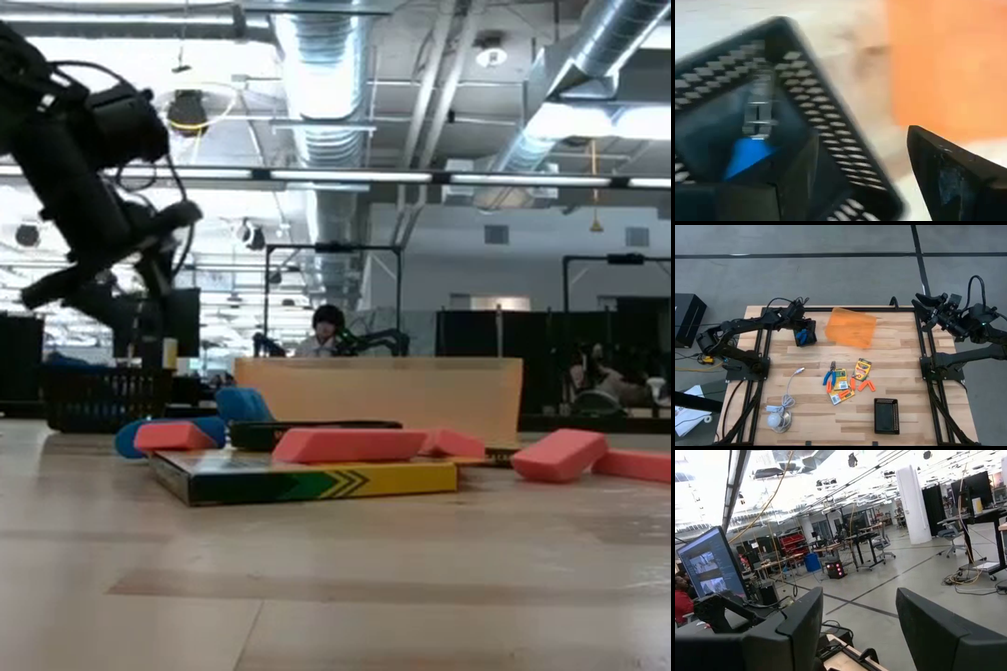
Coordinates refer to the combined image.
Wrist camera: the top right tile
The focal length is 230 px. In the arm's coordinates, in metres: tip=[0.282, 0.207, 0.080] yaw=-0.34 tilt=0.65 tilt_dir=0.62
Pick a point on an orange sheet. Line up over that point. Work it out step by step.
Orange sheet: pixel (964, 51)
Where the gripper would land: (814, 136)
Gap right in the picture ~ 0.185 m
Gap up in the picture ~ 0.103 m
Picture right, in the arm's axes = (cos(yaw), sin(yaw)) = (cos(-0.34), sin(-0.34)) = (0.943, -0.333)
Picture up, in the arm's axes = (-sin(yaw), cos(yaw)) = (0.333, 0.943)
Move = gap right * picture right + gap up * picture up = 0.185 * (0.943, -0.333) + 0.103 * (0.333, 0.943) = (0.209, 0.036) m
New position = tip + move = (0.282, 0.207) + (0.209, 0.036) = (0.491, 0.243) m
Distance to move = sqrt(0.209**2 + 0.036**2) = 0.212 m
Already lined up (within 0.02 m)? 0.212 >= 0.02, so no
